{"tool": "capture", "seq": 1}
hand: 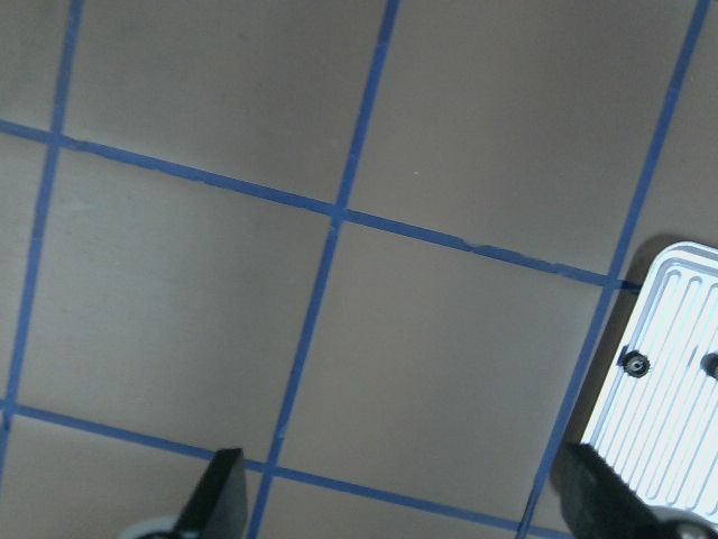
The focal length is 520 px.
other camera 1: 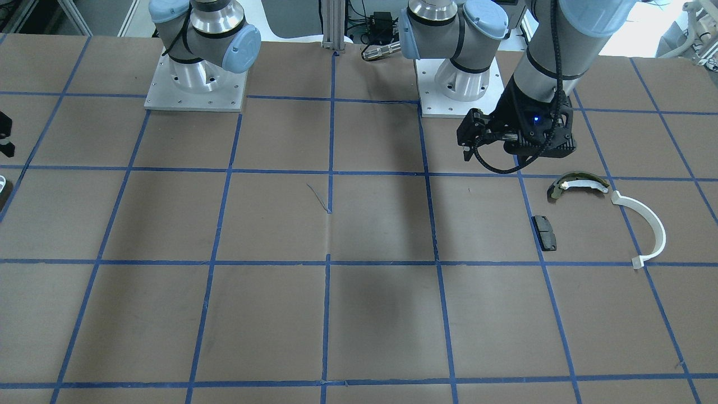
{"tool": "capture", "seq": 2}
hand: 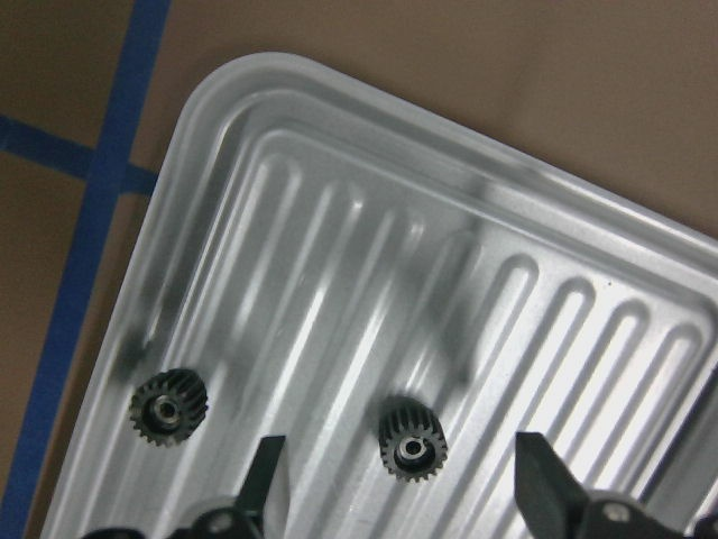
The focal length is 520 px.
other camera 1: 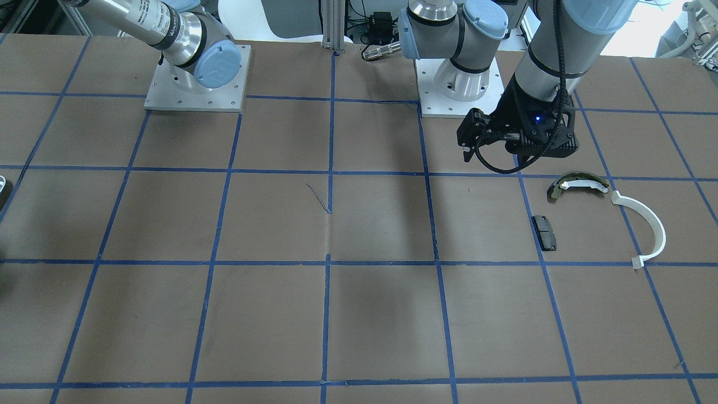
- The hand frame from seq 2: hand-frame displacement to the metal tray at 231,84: left by 4.9 cm, up by 11.1 cm and forward by 0.0 cm
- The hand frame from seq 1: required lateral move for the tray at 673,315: right
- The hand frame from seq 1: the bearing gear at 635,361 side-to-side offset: right by 22.2 cm
